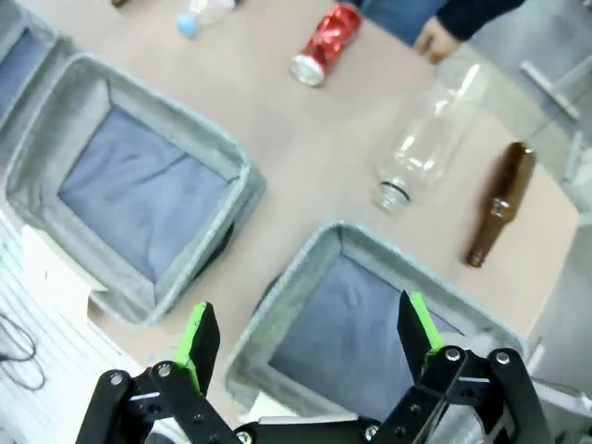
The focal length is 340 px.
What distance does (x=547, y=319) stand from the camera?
1.300m

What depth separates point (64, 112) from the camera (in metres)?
0.359

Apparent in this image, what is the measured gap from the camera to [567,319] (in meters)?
1.305

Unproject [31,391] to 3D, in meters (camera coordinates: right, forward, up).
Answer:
(-0.550, 0.488, -0.339)

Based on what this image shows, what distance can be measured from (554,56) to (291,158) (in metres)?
2.086

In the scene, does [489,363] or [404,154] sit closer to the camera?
[489,363]

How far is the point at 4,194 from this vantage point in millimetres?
311

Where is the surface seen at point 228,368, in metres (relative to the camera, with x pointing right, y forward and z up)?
(-0.066, 0.308, -0.137)

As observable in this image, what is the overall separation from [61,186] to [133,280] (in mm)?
179

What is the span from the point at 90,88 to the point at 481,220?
570 millimetres

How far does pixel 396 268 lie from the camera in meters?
0.364

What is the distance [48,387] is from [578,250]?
2193 mm

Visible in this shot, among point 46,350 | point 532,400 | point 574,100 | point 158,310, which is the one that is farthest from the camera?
point 574,100

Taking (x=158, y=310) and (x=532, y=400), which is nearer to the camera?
(x=532, y=400)

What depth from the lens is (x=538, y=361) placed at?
1272 mm

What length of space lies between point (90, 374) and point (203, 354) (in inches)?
22.25

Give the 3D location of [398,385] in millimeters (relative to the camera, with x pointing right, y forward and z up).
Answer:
(132, 393, -202)

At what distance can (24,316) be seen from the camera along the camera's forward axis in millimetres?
506

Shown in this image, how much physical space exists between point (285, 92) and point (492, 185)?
0.324 metres

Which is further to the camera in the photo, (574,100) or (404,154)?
(574,100)

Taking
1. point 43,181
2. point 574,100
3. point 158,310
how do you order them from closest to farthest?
point 158,310
point 43,181
point 574,100

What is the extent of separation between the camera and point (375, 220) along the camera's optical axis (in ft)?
1.379

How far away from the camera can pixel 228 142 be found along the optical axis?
1.043ft
